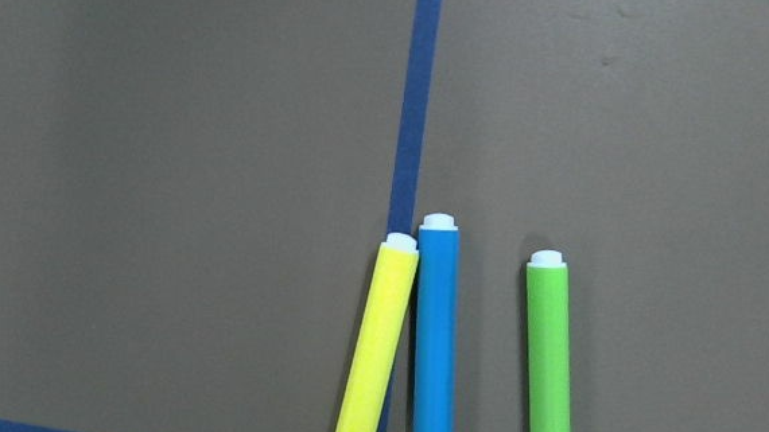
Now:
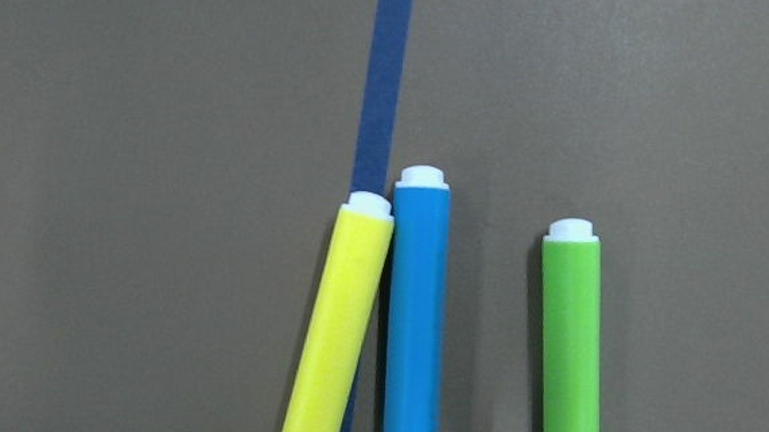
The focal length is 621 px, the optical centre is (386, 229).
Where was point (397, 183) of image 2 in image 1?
[421, 226]
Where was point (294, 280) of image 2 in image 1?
[346, 296]
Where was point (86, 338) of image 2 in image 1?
[198, 340]
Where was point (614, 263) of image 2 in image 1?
[579, 280]
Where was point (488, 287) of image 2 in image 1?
[487, 299]
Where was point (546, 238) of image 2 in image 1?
[528, 265]
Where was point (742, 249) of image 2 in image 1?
[673, 269]
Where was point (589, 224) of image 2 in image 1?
[559, 254]
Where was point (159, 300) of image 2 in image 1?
[250, 312]
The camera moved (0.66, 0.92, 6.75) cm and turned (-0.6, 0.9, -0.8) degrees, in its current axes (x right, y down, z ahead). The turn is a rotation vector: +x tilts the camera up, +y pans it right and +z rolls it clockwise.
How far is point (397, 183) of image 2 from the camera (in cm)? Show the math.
In image 1: (421, 226)
Lens distortion: small
With the camera's turn undone = (421, 226) rotated by (0.6, -0.9, 0.8) degrees = (411, 220)
Shift in y = 220 − 183 = 37 px
Pixels from centre = 220 − 229 = -9 px
Depth = (focal length × move down − pixels from centre × move ahead) ÷ shift = (621 × 0.92 − (-9) × 6.75) ÷ 37 = (571.32 − (-60.75)) ÷ 37 = 632.07 ÷ 37 = 17.1 cm
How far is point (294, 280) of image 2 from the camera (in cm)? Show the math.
In image 1: (346, 296)
Lens distortion: small
With the camera's turn undone = (346, 296) rotated by (0.6, -0.9, 0.8) degrees = (335, 289)
Shift in x = 335 − 294 = 41 px
Pixels from centre = 335 − 386 = -51 px
Depth = (focal length × move right − pixels from centre × move ahead) ÷ shift = (621 × 0.66 − (-51) × 6.75) ÷ 41 = (409.86 − (-344.25)) ÷ 41 = 754.11 ÷ 41 = 18.4 cm
